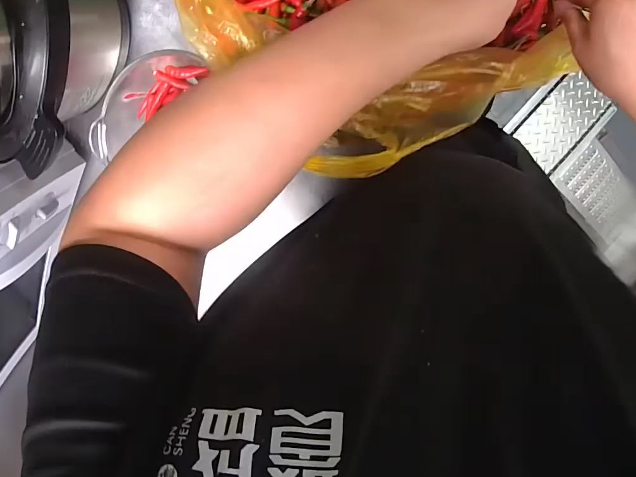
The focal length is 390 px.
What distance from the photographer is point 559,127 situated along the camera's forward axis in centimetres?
106.6

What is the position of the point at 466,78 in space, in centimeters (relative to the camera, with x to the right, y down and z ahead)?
(11.5, -12.7, 27.1)

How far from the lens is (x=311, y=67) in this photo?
0.627 ft

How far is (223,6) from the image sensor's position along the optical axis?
25.9 centimetres

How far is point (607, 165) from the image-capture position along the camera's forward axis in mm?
1117

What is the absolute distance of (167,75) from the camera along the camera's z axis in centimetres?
35.6

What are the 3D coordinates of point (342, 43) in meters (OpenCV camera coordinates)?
(0.010, -0.103, 0.188)

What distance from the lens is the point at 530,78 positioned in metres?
0.267

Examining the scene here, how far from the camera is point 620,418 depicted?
80.6cm

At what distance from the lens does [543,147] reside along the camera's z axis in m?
1.102

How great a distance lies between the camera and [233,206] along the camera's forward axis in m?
0.213

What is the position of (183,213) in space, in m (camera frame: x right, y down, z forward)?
(-0.077, -0.012, 0.209)
